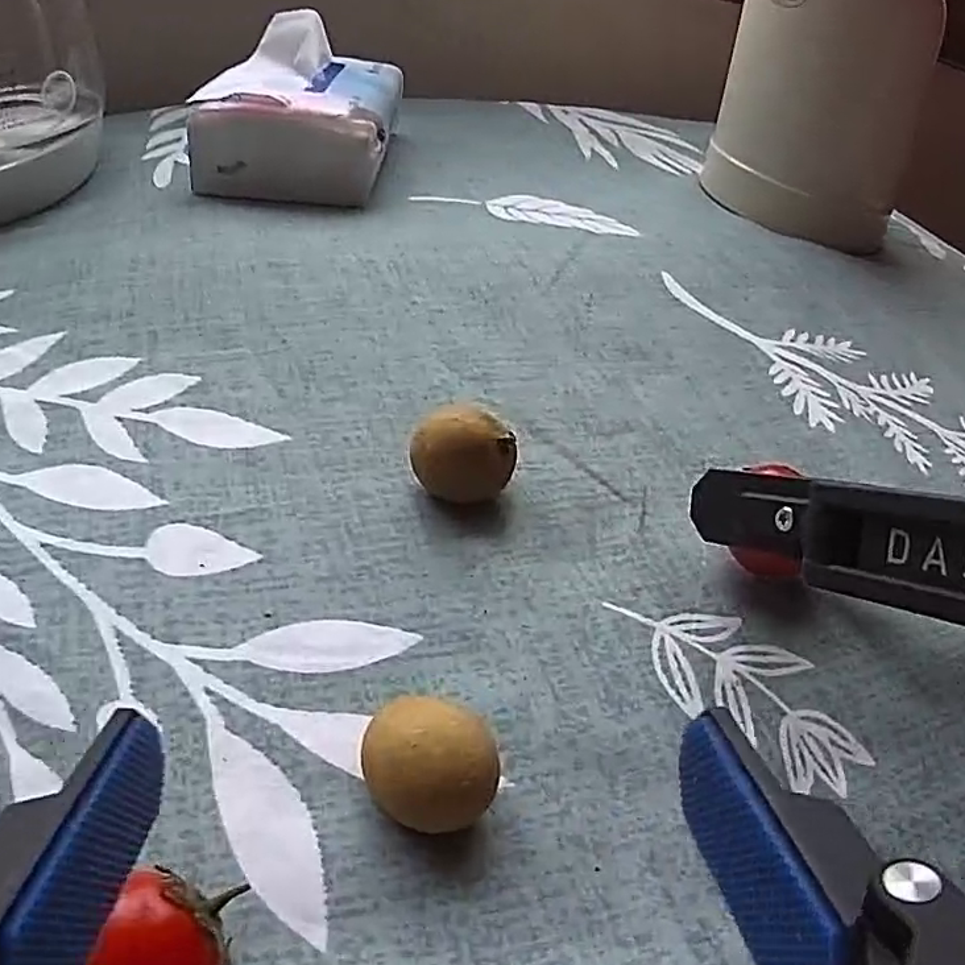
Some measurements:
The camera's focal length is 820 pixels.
Hey, which is nearer the camera, the yellow-brown round fruit at (426, 754) or the small red tomato at (162, 957)?

small red tomato

need width of the yellow-brown round fruit at (426, 754)
Report lengths in inches.

1.0

